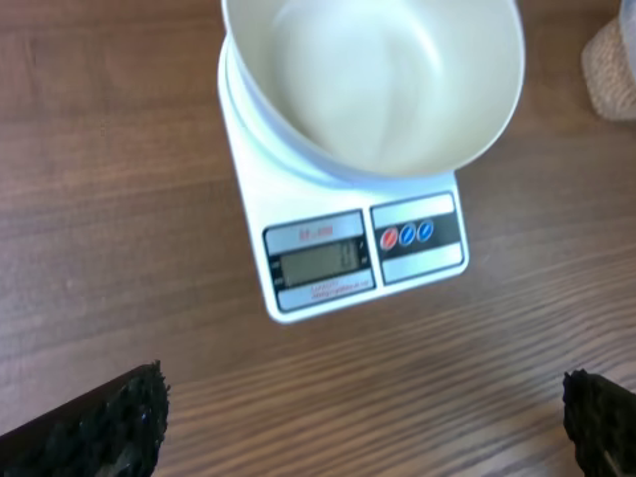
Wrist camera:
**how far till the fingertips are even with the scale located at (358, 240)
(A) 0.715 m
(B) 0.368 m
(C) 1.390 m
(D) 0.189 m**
(D)

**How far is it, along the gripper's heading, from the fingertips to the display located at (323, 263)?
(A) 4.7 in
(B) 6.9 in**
(B)

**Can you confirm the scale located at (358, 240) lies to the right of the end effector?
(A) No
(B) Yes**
(A)

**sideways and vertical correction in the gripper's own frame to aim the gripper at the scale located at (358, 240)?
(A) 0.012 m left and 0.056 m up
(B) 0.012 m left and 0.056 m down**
(B)

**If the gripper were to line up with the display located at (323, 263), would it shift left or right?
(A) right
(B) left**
(B)

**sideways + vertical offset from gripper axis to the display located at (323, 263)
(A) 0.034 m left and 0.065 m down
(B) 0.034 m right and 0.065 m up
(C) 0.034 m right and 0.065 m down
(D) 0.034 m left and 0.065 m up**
(A)

